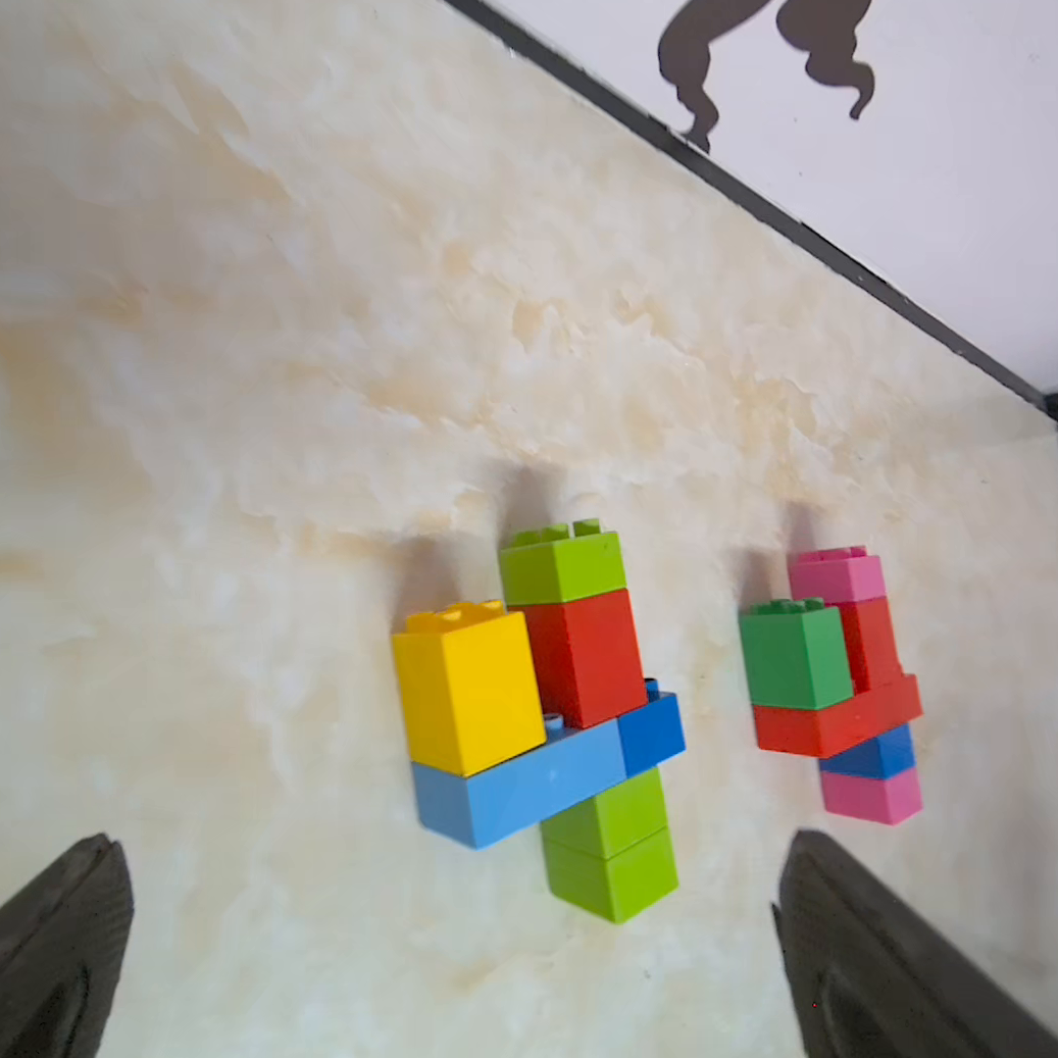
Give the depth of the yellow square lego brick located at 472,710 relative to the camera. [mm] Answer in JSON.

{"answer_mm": 201}

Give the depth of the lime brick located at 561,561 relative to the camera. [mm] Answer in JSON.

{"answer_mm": 229}

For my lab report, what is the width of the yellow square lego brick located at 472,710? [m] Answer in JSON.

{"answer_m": 0.042}

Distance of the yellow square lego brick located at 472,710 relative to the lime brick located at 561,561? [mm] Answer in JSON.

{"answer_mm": 57}

